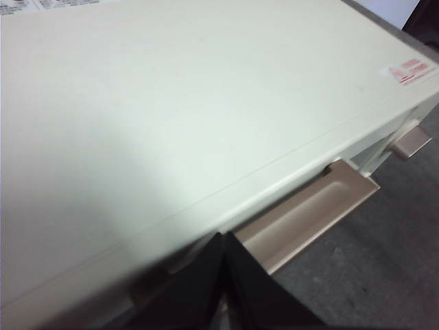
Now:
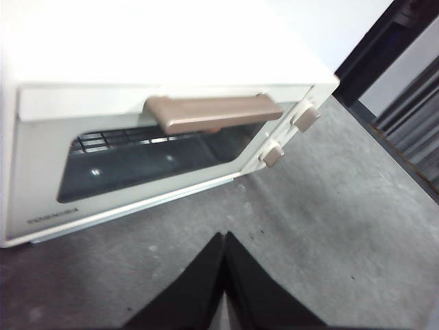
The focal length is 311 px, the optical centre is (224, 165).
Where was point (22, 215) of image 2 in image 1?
out of view
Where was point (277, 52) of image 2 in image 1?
[346, 69]
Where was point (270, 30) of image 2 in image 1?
[328, 26]
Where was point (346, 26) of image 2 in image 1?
out of view
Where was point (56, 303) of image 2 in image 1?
out of view
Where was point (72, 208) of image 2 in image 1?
out of view
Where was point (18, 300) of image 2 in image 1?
out of view
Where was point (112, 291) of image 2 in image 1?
out of view
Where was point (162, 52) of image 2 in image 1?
[145, 186]
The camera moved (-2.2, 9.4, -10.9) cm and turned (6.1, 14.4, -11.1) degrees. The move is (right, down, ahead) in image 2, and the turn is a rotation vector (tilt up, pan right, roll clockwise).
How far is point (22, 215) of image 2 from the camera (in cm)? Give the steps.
Same point in image 1: out of view, so can't triangulate
Depth by eye ≈ 24.2 cm
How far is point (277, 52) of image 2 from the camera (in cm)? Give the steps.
Same point in image 1: (346, 69)
Lens distortion: small
Without the rotation = (346, 69) rotated by (-6.1, -14.4, 11.1) degrees = (272, 125)
Shift in y = 125 - 52 = 73 px
Pixels from centre = 125 - 165 = -40 px
Depth = (focal length × move down - pixels from centre × move ahead) / shift = (311 × 9.4 - (-40) × (-10.9)) / 73 = (2923.4 - 436) / 73 = 2487.4 / 73 = 34.1 cm
